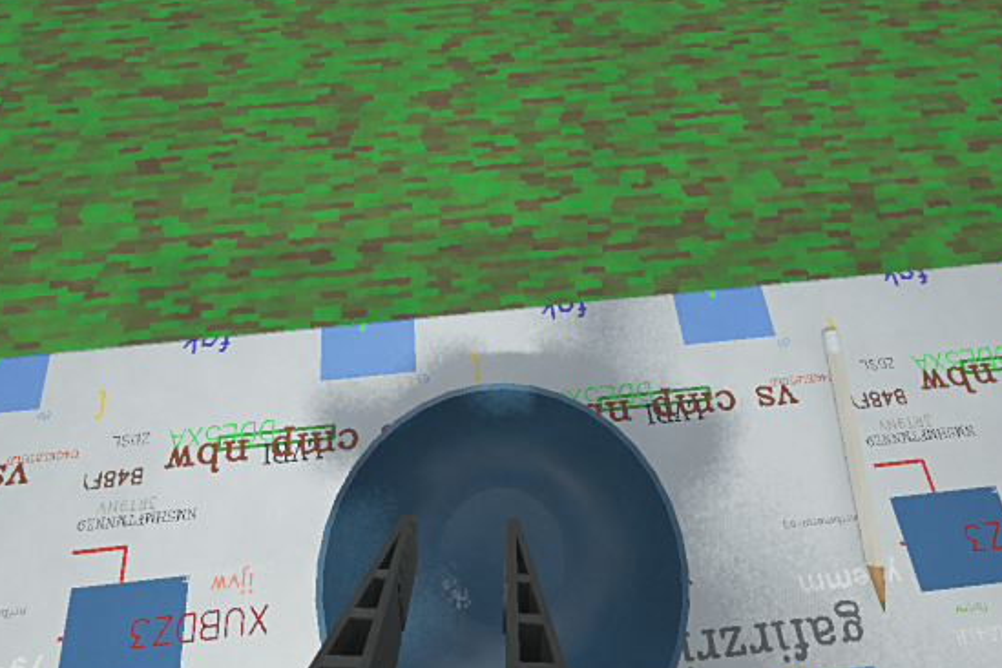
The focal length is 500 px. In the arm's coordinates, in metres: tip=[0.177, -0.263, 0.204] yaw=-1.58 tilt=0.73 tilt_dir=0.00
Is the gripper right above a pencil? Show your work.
Pencil: at (856, 464)
Going straight down, the gripper lands at: (480, 515)
Gap right in the image ~ 0.202 m
Gap up in the image ~ 0.033 m
Image right, in the arm's axes = (cos(yaw), sin(yaw)) = (cos(-1.58), sin(-1.58)) = (-0.009, -1.000)
Image up, in the arm's axes = (-sin(yaw), cos(yaw)) = (1.000, -0.009)
Move = gap right * image right + gap up * image up = 0.202 * (-0.009, -1.000) + 0.033 * (1.000, -0.009) = (0.031, -0.202) m
Goal = tip + move = (0.177, -0.263) + (0.031, -0.202) = (0.208, -0.465) m
Length of the move = sqrt(0.031**2 + (-0.202)**2) = 0.204 m
Lined up (within 0.02 m)? 0.204 >= 0.02, so no
